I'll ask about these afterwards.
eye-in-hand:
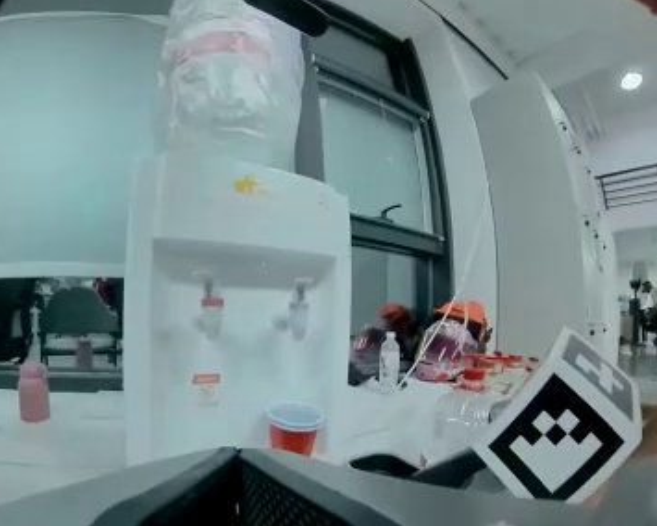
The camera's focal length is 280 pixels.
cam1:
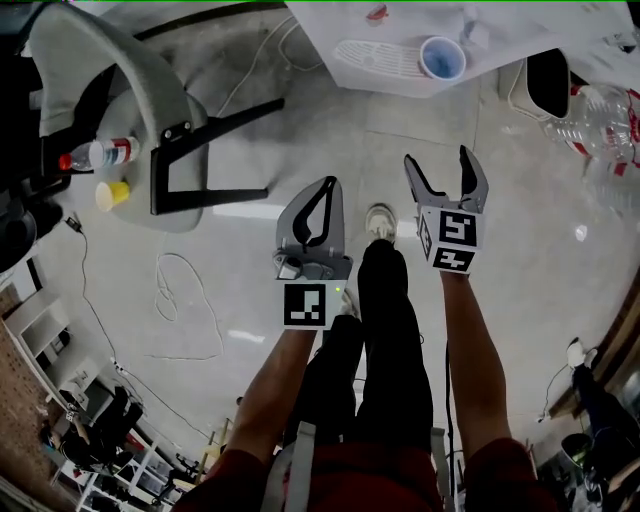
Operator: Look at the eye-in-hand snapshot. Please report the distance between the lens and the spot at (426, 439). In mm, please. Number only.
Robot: 739
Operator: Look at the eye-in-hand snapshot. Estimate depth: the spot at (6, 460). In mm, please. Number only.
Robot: 202
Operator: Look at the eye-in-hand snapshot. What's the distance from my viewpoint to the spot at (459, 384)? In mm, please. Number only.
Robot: 796
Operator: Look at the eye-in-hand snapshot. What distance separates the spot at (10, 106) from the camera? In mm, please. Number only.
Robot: 554
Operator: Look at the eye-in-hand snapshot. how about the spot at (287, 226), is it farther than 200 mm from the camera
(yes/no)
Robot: Yes
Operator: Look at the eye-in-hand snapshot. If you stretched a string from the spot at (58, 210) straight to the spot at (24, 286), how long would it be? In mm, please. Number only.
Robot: 337
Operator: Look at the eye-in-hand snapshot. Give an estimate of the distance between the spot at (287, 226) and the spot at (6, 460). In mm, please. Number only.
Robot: 676
